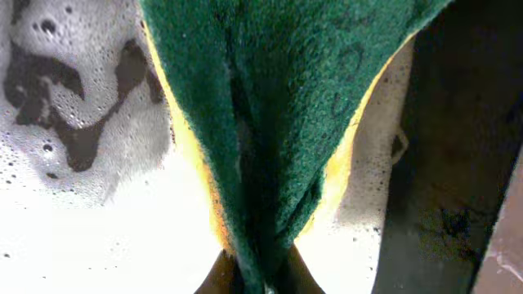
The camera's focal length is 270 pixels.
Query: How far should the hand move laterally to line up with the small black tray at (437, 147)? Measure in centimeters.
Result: Right by 4.8 cm.
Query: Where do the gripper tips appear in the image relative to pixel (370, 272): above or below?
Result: Above.
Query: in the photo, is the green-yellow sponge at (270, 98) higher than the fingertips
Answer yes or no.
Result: Yes.
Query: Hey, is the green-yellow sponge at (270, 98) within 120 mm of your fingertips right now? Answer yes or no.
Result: Yes.
